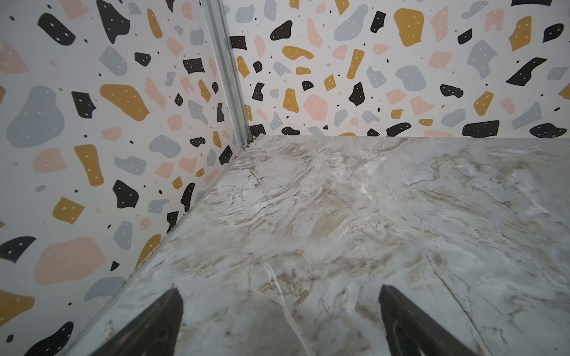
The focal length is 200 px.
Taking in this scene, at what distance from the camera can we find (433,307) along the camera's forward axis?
0.593 feet

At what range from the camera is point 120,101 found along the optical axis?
0.927 feet

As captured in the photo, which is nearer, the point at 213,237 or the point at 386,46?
the point at 213,237

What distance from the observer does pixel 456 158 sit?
34.6 cm

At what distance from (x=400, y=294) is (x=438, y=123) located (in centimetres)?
47.0

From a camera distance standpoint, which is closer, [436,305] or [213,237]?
[436,305]

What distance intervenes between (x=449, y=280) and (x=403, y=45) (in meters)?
0.380

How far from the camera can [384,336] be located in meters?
0.169

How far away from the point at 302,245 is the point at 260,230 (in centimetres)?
6.4

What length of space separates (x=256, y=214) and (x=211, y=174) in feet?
0.723

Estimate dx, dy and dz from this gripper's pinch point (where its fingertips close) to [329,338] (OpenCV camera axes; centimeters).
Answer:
(4.3, 7.2, 7.9)

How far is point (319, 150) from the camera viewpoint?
429 millimetres

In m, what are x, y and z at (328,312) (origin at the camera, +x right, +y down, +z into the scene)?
(0.045, 0.110, 0.189)

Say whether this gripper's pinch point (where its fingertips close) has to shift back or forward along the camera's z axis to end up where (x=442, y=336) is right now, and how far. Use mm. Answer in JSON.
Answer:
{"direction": "back", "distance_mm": 32}

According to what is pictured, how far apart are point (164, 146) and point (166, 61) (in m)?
0.135

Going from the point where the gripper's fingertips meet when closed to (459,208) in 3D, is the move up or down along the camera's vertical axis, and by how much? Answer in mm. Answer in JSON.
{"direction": "up", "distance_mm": 25}

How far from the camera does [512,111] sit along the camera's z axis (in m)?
0.375

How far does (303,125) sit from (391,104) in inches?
7.80

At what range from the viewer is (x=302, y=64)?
17.12 inches

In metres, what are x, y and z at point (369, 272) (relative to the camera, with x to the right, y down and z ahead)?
(0.094, 0.085, 0.213)

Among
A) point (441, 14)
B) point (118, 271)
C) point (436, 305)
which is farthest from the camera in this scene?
point (441, 14)

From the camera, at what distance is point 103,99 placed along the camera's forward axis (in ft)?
0.863

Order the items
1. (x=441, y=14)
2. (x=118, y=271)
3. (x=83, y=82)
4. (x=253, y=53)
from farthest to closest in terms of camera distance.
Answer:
1. (x=253, y=53)
2. (x=441, y=14)
3. (x=118, y=271)
4. (x=83, y=82)

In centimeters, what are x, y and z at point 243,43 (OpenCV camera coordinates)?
(-8.5, -30.1, 44.5)

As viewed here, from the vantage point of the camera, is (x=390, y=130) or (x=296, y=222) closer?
(x=296, y=222)

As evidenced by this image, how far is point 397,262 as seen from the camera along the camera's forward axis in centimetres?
21.7

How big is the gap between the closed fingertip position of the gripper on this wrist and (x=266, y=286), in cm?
13.3
